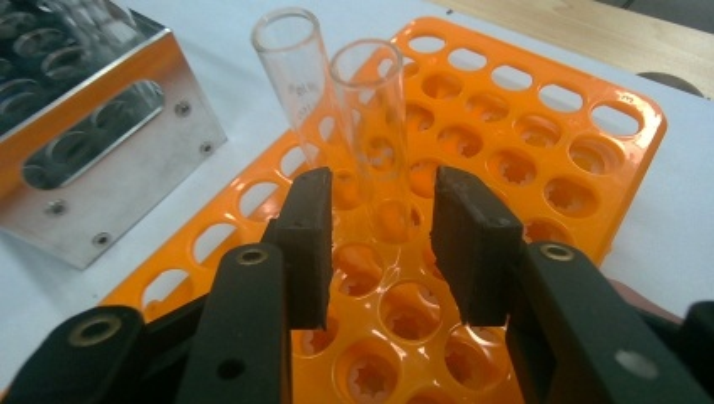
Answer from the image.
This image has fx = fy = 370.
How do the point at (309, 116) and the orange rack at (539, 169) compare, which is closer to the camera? The point at (309, 116).
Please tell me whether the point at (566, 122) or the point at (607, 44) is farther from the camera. The point at (607, 44).
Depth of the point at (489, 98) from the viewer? Approximately 6.2 inches.
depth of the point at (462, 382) Approximately 4.1 inches.
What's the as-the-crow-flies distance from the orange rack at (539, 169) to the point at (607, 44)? Approximately 8.2 inches.
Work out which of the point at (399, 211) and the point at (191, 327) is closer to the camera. The point at (191, 327).
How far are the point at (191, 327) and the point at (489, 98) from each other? Approximately 5.6 inches.
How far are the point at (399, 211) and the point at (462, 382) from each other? Approximately 2.0 inches.
